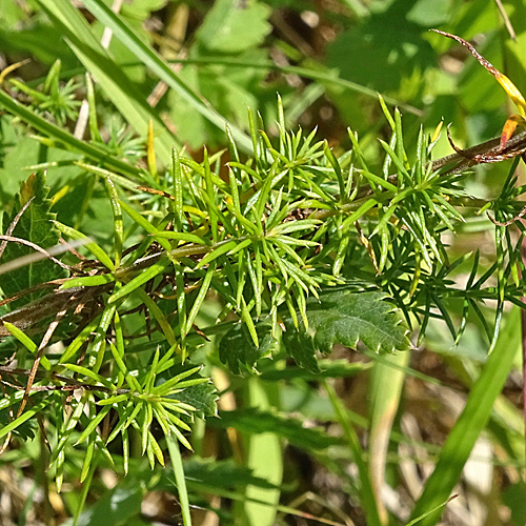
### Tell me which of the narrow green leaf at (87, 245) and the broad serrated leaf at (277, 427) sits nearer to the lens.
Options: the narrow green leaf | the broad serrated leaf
the narrow green leaf

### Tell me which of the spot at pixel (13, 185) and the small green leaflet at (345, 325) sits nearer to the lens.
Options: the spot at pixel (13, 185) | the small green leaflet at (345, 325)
the small green leaflet at (345, 325)

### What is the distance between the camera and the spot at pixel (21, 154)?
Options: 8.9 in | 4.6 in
8.9 in

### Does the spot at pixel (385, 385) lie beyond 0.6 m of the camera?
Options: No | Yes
No

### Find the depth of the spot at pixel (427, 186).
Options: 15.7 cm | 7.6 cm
15.7 cm

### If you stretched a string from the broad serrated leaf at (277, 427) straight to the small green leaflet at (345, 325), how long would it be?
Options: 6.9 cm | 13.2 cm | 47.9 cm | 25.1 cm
6.9 cm

